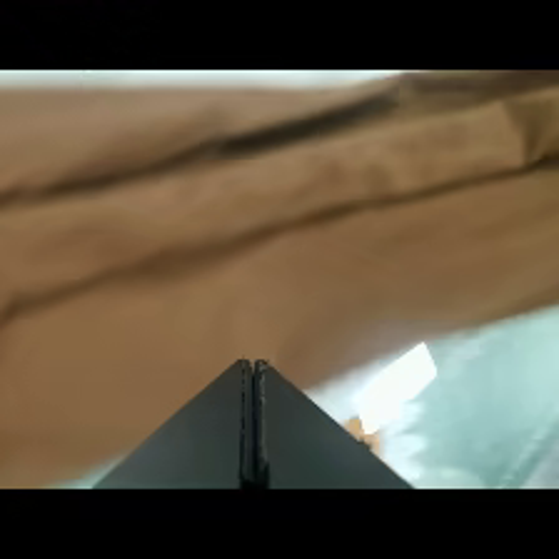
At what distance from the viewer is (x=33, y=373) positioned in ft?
0.860

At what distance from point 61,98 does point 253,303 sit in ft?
0.455

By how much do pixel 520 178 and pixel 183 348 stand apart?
29.6cm

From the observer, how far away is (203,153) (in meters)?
0.311

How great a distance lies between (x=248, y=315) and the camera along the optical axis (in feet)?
1.060

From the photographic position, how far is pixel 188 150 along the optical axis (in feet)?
1.004

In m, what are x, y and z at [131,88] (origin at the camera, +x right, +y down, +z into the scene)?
(-0.062, -0.097, 0.289)

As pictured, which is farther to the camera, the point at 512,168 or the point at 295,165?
the point at 512,168

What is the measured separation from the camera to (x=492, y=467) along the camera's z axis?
16.84 inches

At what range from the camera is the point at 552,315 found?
466 mm

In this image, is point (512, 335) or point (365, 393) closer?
point (365, 393)

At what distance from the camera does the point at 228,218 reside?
31.8 cm

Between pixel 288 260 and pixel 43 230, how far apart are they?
0.134m

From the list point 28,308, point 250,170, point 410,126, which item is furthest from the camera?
point 410,126

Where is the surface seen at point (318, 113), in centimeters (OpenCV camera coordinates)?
(3.4, -10.3, 35.3)

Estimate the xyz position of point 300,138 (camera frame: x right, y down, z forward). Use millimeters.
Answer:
(23, -87, 345)

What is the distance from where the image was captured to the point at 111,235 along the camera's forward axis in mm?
282

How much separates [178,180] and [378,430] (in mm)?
196

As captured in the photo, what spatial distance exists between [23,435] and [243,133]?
186mm

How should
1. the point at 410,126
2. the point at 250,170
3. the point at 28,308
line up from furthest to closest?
the point at 410,126
the point at 250,170
the point at 28,308

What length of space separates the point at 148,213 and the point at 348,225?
0.129 m

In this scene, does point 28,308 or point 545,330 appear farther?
point 545,330

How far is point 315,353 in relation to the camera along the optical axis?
34.7cm
